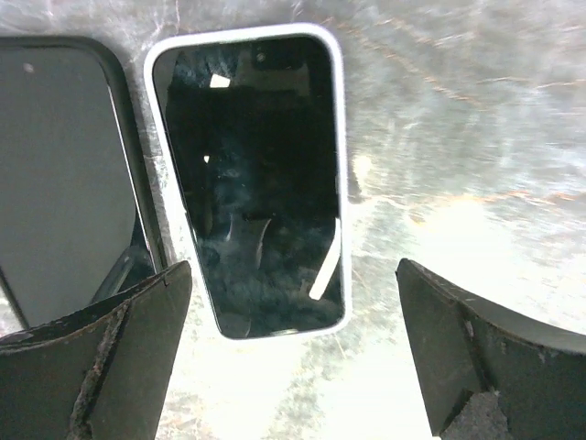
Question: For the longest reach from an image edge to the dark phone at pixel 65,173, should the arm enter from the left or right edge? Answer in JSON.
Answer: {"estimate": "right"}

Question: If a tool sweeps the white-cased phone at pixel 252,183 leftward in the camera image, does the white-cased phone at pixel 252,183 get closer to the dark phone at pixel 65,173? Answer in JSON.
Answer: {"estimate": "yes"}

